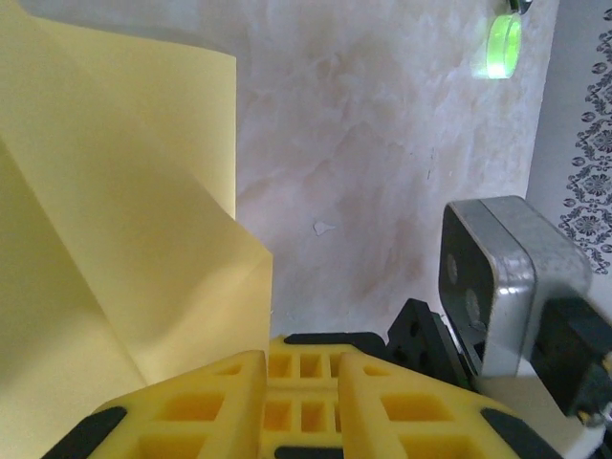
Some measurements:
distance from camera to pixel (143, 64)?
Somewhere near 9.9 cm.

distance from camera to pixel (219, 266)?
Somewhere near 10.7 cm.

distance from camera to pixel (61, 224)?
Somewhere near 9.1 cm.

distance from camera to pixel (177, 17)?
Somewhere near 10.3 cm.

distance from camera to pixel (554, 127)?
Somewhere near 51.9 cm.

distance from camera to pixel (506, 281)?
Somewhere near 9.1 cm.

